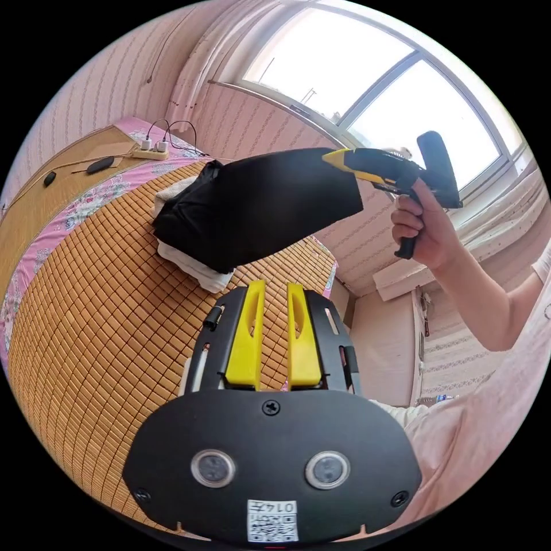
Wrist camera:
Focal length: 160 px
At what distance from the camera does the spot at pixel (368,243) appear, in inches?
approx. 41.9 in
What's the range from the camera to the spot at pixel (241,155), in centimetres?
approx. 103.6 cm
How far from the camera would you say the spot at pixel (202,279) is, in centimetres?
approx. 41.1 cm
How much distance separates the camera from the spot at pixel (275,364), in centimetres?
approx. 44.7 cm
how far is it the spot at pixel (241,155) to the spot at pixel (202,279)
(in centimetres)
approx. 118.7 cm
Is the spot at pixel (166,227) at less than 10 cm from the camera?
no
